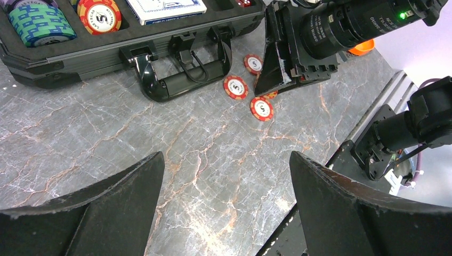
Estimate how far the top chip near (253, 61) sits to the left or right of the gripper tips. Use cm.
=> Right by 4.3 cm
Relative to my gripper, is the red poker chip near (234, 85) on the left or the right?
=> Right
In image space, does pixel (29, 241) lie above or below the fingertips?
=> Below
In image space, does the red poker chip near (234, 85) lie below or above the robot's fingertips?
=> Above
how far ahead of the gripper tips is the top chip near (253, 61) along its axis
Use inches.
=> 9.6 in
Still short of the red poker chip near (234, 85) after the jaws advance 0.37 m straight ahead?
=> No
